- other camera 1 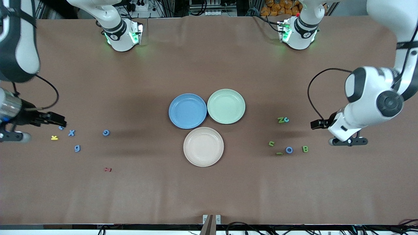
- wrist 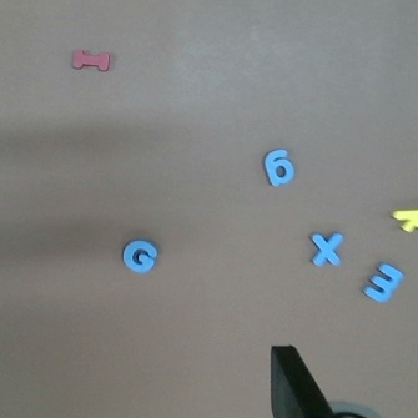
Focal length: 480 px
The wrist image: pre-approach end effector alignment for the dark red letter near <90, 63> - 0.052 m to the left, then 0.132 m up
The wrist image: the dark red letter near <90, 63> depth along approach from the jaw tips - 0.300 m
